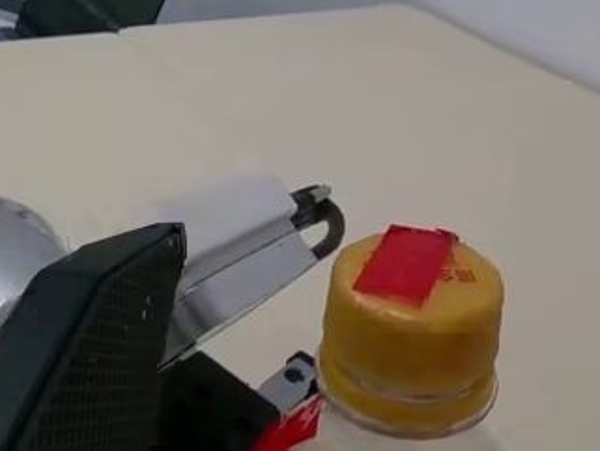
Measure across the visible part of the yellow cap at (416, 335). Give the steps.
Actual size: about 2.6 cm
Edges: (323, 328), (497, 341)
Size in the image = sqrt((497 - 323)^2 + (341 - 328)^2) = 174 px
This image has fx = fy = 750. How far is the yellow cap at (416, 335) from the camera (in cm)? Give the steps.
Distance from the camera = focal length * actual size / size in the image = 750 * 2.6 / 174 = 11.2 cm
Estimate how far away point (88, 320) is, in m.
0.070
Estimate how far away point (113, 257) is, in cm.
8.2
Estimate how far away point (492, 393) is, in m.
0.118
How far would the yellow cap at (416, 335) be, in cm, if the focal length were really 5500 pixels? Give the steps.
Distance from the camera = focal length * actual size / size in the image = 5500 * 2.6 / 174 = 82.2 cm
